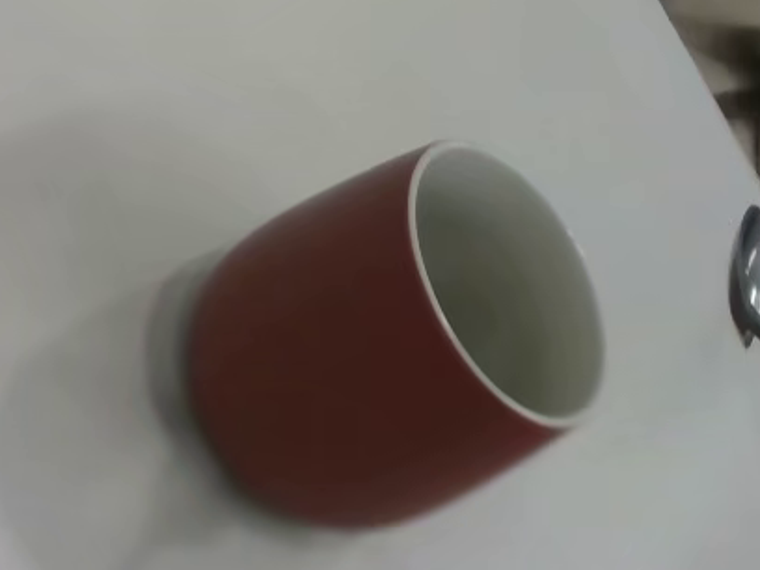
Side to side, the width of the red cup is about 11.4 centimeters.
